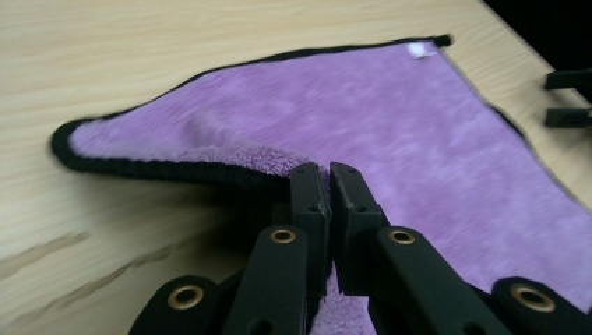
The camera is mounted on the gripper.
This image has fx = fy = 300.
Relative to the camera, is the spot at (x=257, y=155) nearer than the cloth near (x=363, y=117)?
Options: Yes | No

Yes

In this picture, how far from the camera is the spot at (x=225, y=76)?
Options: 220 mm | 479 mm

220 mm

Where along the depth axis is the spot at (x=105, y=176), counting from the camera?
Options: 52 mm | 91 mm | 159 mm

159 mm

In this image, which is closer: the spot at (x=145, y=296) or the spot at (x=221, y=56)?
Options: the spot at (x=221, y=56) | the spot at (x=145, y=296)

the spot at (x=145, y=296)

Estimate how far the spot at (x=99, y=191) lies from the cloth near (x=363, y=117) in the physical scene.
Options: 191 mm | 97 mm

191 mm

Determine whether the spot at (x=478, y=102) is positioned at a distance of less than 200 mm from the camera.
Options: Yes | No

No

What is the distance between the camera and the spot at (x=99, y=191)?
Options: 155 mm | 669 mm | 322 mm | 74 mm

155 mm

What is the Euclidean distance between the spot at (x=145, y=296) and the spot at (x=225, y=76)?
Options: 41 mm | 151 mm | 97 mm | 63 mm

151 mm

